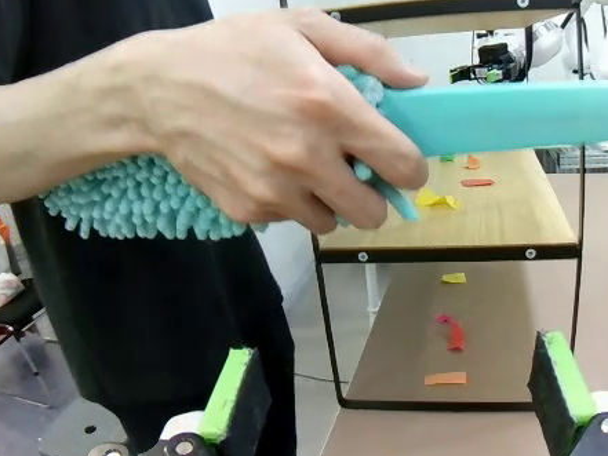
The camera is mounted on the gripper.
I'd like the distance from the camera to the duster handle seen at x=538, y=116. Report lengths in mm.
Around 200 millimetres

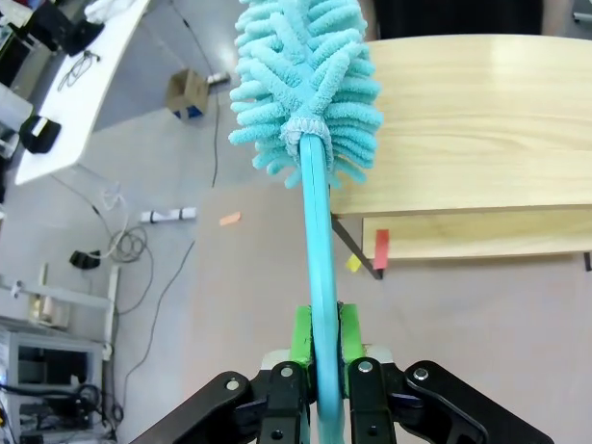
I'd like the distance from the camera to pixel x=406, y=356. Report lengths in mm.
Around 538 millimetres

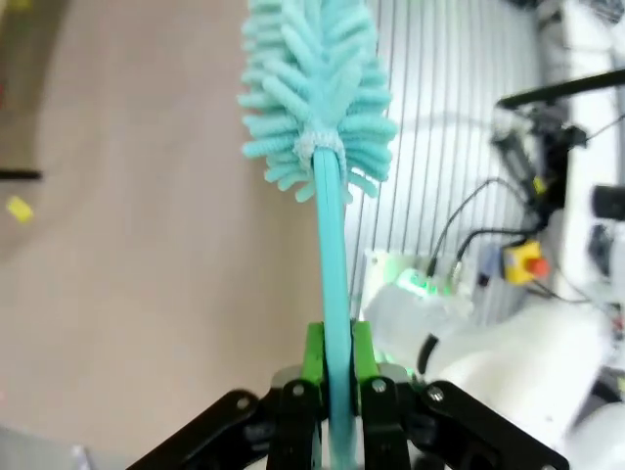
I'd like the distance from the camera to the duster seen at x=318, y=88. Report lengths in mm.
Around 130 millimetres

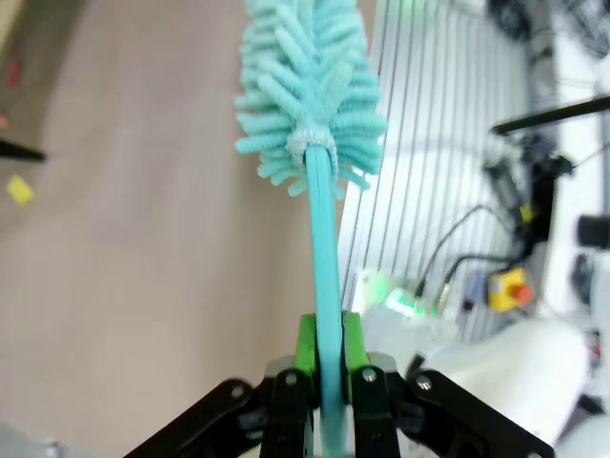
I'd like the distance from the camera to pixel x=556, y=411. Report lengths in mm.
Around 239 millimetres

